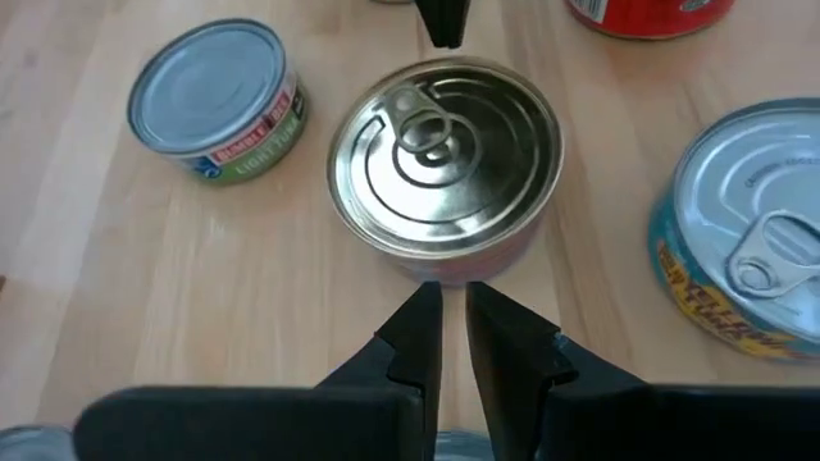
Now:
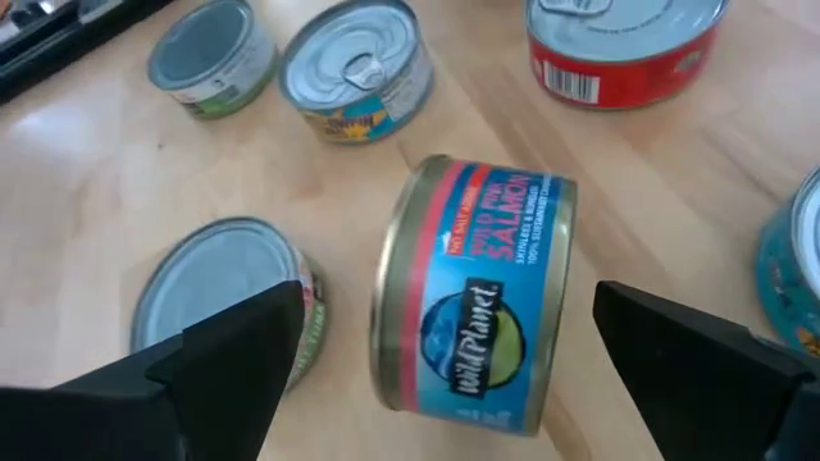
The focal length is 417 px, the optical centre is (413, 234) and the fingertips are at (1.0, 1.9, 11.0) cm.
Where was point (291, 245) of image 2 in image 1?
[288, 60]
